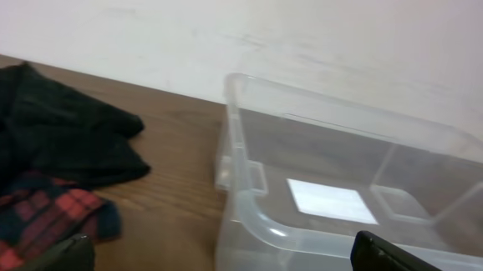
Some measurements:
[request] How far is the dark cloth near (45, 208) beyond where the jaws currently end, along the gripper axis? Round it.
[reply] Roughly 12 centimeters.
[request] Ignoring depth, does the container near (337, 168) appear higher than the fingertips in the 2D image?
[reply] Yes.
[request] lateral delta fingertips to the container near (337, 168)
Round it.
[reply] Right 19 centimeters.
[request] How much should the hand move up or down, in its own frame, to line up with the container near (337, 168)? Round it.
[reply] Down 15 centimeters.
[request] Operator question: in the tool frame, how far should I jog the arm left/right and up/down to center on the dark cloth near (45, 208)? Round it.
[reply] Left 16 centimeters / down 8 centimeters.
